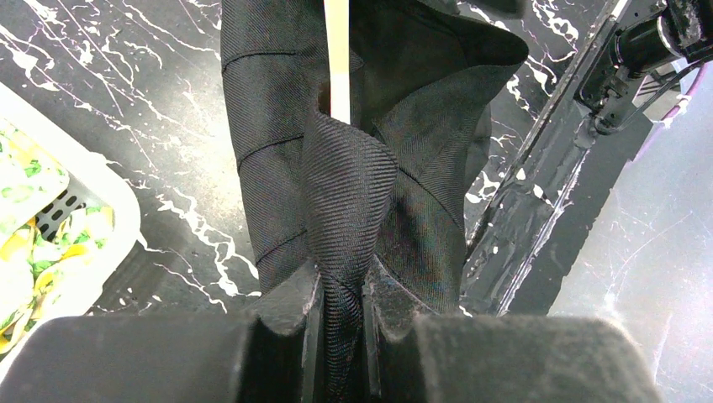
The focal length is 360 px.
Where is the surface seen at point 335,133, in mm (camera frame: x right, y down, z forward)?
(-4, -21, 109)

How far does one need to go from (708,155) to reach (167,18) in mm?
692

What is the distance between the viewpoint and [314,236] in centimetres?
10.9

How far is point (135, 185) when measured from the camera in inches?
13.11

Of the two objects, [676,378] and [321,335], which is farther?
[676,378]

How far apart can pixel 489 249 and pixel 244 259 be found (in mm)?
267

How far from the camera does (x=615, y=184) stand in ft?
1.484

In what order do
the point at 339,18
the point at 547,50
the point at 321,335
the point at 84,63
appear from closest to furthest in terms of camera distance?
1. the point at 321,335
2. the point at 339,18
3. the point at 84,63
4. the point at 547,50

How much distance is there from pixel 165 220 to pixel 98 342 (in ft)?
1.113

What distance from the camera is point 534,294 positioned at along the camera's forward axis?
0.416 m

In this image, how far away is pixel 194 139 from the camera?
34.7cm

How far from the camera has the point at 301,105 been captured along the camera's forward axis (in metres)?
0.164

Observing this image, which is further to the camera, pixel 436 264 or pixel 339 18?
pixel 436 264

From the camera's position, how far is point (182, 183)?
0.342 metres

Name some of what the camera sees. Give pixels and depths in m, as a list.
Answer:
- white basket (109,193): 0.235 m
- waistband (338,59): 0.137 m

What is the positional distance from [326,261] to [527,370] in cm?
7.8

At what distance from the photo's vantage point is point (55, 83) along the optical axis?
1.063ft

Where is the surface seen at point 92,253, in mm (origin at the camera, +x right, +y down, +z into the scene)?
(-215, 41, 300)
